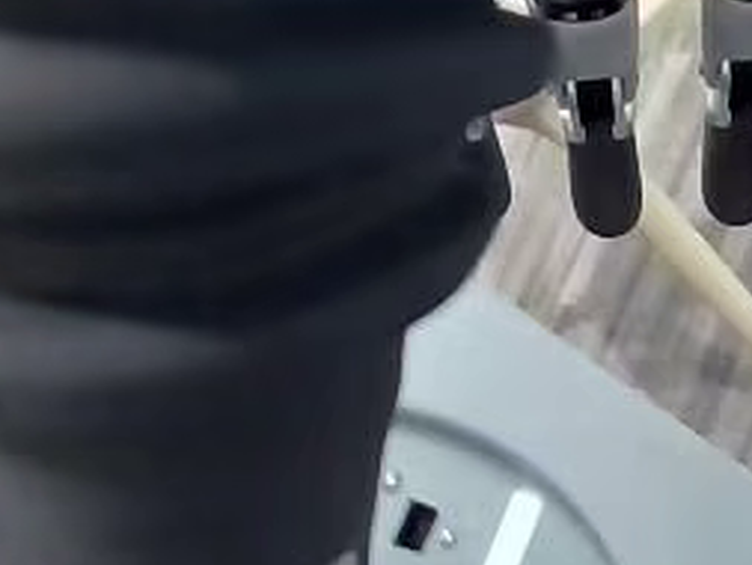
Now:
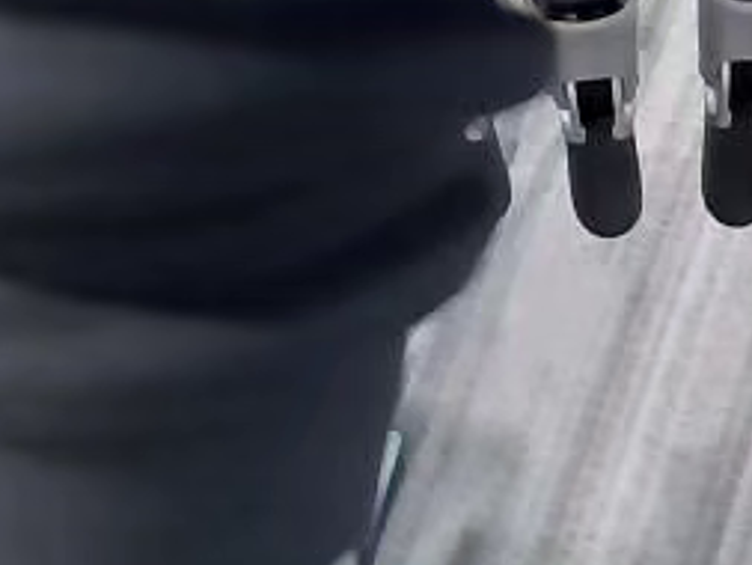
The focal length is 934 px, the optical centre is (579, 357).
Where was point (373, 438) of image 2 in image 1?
on the gripper
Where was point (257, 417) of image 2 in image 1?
on the gripper
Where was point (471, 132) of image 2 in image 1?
on the gripper
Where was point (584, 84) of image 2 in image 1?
on the gripper
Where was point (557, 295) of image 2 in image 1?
out of view
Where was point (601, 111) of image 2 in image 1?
on the gripper
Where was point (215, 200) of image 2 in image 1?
on the gripper
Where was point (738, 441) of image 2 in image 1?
out of view
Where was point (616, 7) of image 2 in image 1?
on the gripper
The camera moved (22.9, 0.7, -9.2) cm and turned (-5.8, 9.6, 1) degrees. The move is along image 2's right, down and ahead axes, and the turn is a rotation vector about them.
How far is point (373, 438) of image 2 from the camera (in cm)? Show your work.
Match in image 1: it moves with the camera, so can't triangulate
Depth by eye ≈ 7.1 cm
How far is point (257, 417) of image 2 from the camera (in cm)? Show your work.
Match in image 1: it moves with the camera, so can't triangulate
Depth by eye ≈ 6.1 cm
